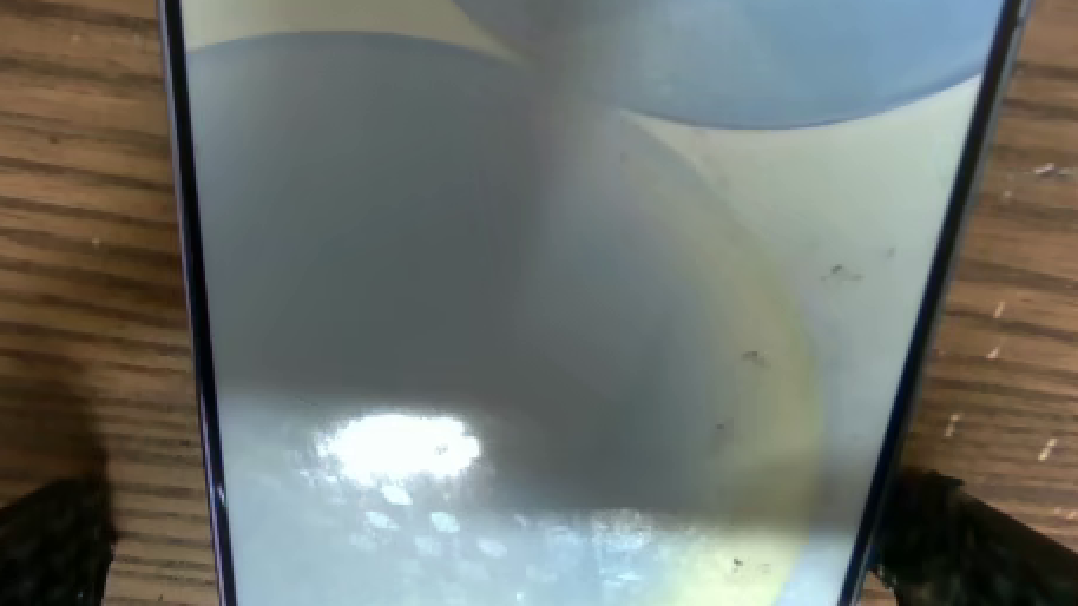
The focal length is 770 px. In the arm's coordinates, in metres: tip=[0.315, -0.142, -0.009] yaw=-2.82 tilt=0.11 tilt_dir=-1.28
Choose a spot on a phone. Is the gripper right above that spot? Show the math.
Phone: pixel (588, 76)
Going straight down, the gripper lands at: (464, 524)
Error right in the picture ≈ 0.012 m
Error up in the picture ≈ 0.055 m
Picture right, in the arm's axes = (cos(yaw), sin(yaw)) = (cos(-2.82), sin(-2.82)) = (-0.949, -0.316)
Picture up, in the arm's axes = (-sin(yaw), cos(yaw)) = (0.316, -0.949)
Move = error right × picture right + error up × picture up = 0.012 × (-0.949, -0.316) + 0.055 × (0.316, -0.949) = (0.006, -0.056) m
Goal = tip + move = (0.315, -0.142) + (0.006, -0.056) = (0.321, -0.198) m
Distance to move = √(0.006² + (-0.056)²) = 0.056 m
Lined up (within 0.02 m)? 0.056 ≥ 0.02, so no
